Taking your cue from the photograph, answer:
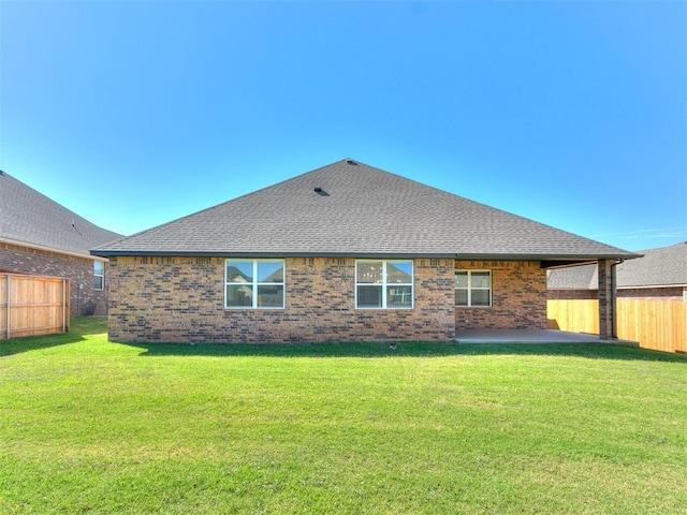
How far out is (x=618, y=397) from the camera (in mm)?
5859

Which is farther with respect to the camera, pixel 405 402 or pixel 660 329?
pixel 660 329

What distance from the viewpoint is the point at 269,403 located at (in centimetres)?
532

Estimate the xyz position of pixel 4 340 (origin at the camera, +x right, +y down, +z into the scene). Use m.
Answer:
(-10.08, 2.48, 11.00)

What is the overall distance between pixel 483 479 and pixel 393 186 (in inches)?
498

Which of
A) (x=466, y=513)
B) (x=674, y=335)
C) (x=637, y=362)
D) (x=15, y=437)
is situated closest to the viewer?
(x=466, y=513)

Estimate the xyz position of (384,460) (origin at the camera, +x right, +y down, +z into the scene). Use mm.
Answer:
(410, 2017, 3666)

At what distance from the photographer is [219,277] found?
1102cm

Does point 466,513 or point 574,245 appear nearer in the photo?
point 466,513

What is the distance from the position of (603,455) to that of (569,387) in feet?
9.05

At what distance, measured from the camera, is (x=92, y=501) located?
296 centimetres

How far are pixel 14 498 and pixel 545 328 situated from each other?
1590 cm

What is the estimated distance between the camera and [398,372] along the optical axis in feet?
24.0

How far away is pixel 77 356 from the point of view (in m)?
8.70

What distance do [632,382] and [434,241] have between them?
19.5 feet

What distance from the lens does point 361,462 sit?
362 centimetres

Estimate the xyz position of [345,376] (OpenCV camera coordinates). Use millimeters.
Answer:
(30, 2233, 6961)

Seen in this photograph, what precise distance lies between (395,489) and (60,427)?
402cm

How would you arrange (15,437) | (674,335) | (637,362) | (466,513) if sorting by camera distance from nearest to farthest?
(466,513) < (15,437) < (637,362) < (674,335)

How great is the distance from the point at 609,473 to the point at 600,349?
8.11m

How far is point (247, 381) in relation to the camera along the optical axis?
21.4ft

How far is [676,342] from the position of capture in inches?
425

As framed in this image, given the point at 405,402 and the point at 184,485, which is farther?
the point at 405,402
